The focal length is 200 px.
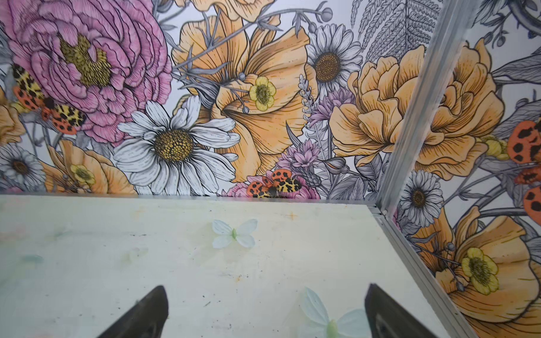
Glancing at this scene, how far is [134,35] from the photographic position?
41.0 cm

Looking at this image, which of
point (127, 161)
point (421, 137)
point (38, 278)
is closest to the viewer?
point (38, 278)

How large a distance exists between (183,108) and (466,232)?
60.1 centimetres

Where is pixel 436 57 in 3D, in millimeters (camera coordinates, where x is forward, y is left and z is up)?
(405, -317, 199)

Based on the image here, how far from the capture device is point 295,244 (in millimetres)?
405

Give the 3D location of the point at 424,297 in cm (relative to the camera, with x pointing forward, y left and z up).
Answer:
(31.9, -25.3, -19.7)

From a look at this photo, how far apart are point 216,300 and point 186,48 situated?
1.475 ft

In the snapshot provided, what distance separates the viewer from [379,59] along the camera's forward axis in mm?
428

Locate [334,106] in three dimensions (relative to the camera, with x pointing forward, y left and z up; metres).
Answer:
(0.468, -0.145, 0.130)

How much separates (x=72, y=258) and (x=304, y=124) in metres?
0.539

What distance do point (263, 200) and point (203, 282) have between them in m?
0.262

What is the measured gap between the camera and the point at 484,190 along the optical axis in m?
0.324

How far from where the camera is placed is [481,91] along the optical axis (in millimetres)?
344

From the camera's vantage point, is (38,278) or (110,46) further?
(110,46)

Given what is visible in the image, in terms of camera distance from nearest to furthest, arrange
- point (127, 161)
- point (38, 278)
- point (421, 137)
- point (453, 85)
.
point (38, 278)
point (453, 85)
point (421, 137)
point (127, 161)

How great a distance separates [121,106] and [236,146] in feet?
0.908

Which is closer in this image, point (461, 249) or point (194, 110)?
point (461, 249)

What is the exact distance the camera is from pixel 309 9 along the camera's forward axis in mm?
395

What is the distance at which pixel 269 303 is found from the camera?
0.987 feet

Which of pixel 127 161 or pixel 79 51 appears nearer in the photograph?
pixel 79 51

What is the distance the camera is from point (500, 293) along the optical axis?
0.288 metres

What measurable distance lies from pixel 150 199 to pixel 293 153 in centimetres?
39.6

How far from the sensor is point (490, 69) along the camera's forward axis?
1.091ft
